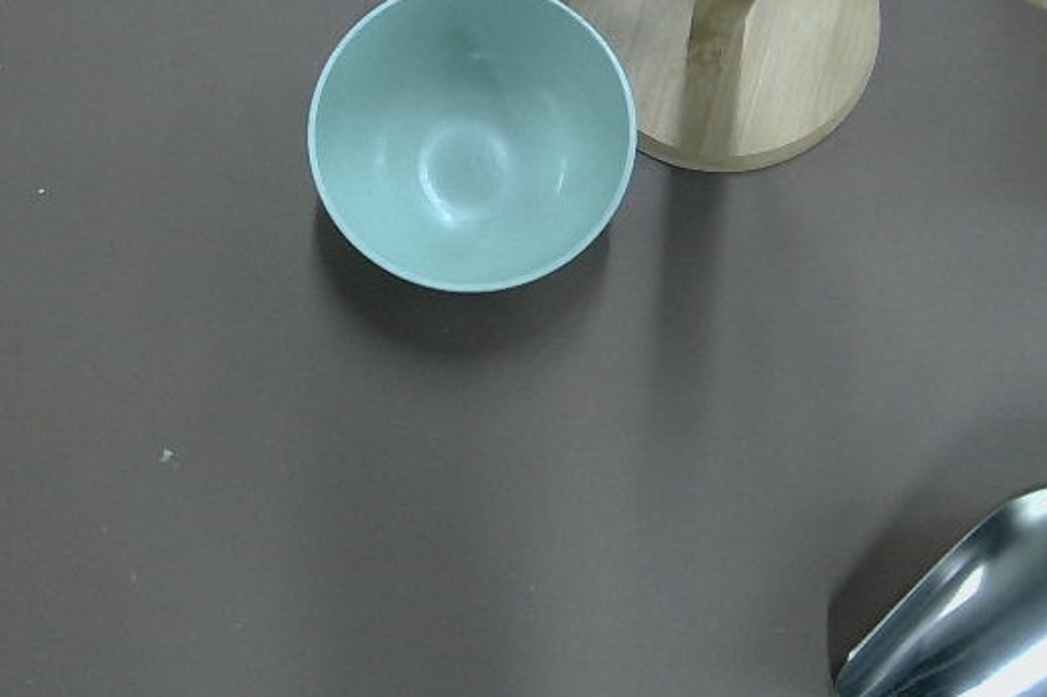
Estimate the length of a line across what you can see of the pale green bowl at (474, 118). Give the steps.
True span ≈ 13.4 cm
Edge pixels: (308, 134), (634, 134)
Span in pixels = 634 − 308 = 326 px
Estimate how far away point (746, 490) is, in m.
0.402
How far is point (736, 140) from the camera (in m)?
0.423
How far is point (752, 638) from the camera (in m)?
0.390
